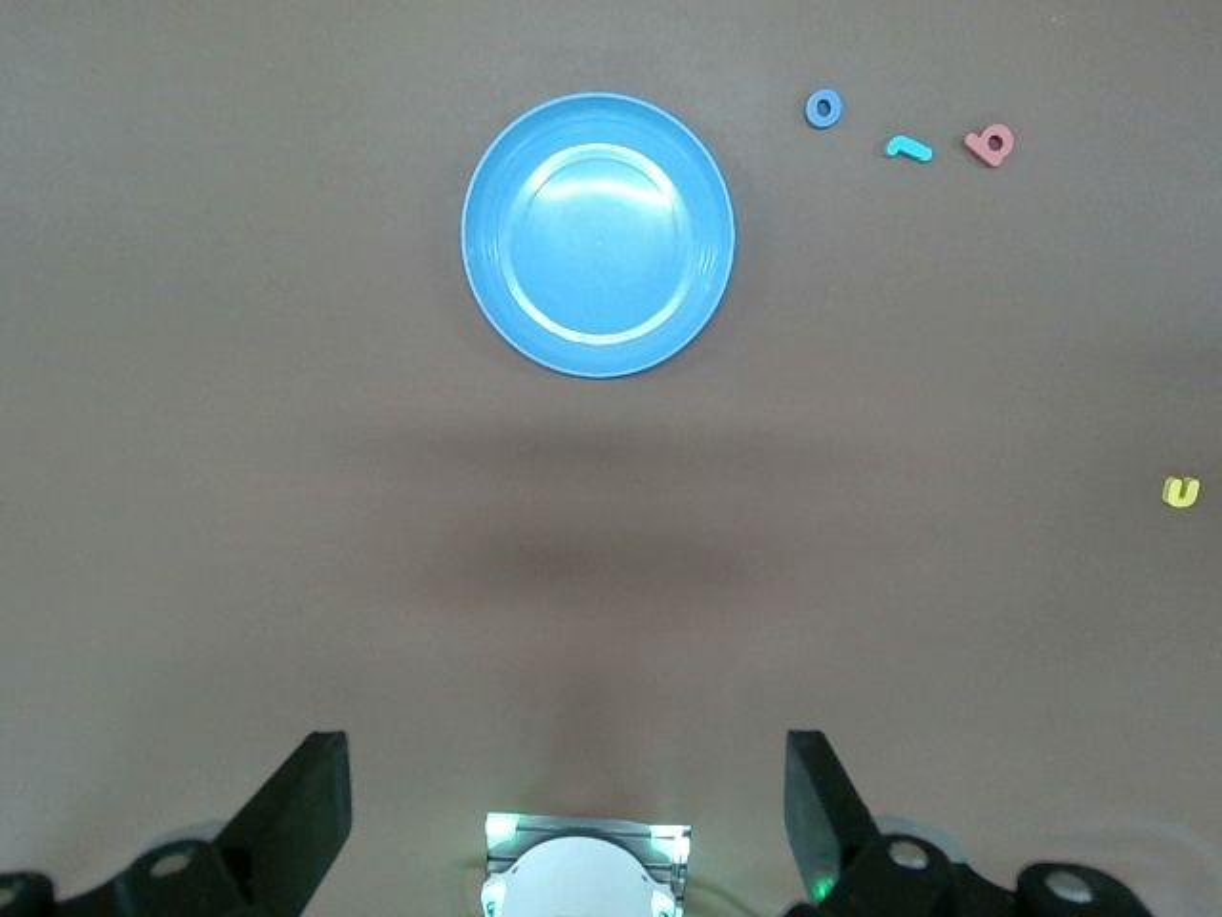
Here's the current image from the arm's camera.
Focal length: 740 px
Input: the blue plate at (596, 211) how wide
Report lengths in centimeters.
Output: Around 19.7cm across.
